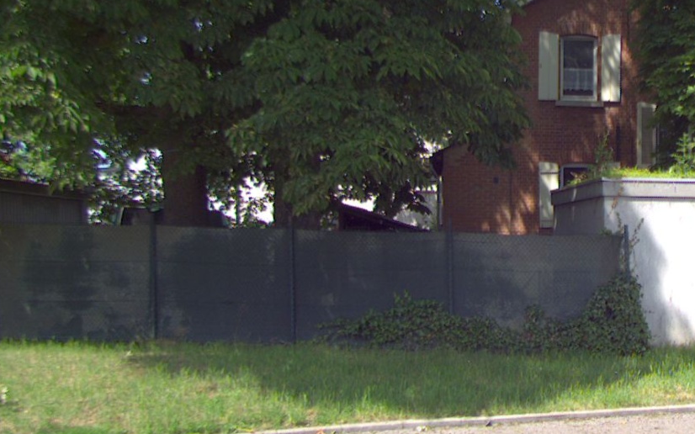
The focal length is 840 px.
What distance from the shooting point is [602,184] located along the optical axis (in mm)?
11660

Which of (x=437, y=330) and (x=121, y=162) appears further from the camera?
(x=121, y=162)

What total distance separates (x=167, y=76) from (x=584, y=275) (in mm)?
5362

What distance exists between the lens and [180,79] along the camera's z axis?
391 inches

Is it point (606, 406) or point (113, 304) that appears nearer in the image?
point (606, 406)

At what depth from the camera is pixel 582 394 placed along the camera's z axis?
743 cm

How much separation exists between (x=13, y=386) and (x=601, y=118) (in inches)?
599

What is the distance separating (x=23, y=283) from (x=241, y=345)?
9.96 ft

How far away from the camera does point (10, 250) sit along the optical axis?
464 inches

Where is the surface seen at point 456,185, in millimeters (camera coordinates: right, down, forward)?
(2595, -716, 19785)

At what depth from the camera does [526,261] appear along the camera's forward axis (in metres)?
10.4

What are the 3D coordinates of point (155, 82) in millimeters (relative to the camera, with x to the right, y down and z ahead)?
(-2054, -1411, 9962)

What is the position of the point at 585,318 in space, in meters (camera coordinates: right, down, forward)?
(2.96, 1.21, 10.10)

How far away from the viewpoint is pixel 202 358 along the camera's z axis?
9.06 metres

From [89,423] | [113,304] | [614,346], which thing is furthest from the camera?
[113,304]

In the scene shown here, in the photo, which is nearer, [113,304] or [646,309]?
[646,309]

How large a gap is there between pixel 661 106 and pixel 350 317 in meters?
6.16

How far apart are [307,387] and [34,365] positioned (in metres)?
2.85

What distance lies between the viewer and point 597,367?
887 centimetres

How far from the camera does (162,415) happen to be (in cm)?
664

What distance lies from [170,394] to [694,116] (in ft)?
28.9

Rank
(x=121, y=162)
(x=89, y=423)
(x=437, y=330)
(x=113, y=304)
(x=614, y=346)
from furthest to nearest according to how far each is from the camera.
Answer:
1. (x=121, y=162)
2. (x=113, y=304)
3. (x=437, y=330)
4. (x=614, y=346)
5. (x=89, y=423)

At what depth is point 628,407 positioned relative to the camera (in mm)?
7069
